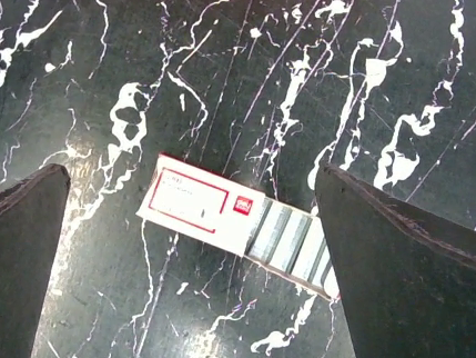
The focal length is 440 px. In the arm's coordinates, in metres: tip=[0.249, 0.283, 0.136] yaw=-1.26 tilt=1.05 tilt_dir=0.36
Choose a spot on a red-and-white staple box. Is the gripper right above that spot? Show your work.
Red-and-white staple box: pixel (195, 197)
Where the gripper would land: (210, 189)
Error right in the image ≈ -0.009 m
Error up in the image ≈ -0.005 m
Image right, in the arm's axes = (cos(yaw), sin(yaw)) = (cos(-1.26), sin(-1.26)) = (0.306, -0.952)
Image up, in the arm's axes = (-sin(yaw), cos(yaw)) = (0.952, 0.306)
Move = error right × image right + error up × image up = -0.009 × (0.306, -0.952) + (-0.005) × (0.952, 0.306) = (-0.008, 0.007) m
New position = tip + move = (0.249, 0.283) + (-0.008, 0.007) = (0.241, 0.290) m
Distance to move = √((-0.008)² + 0.007²) = 0.011 m
Lined up (within 0.02 m)? 0.011 < 0.02, so yes
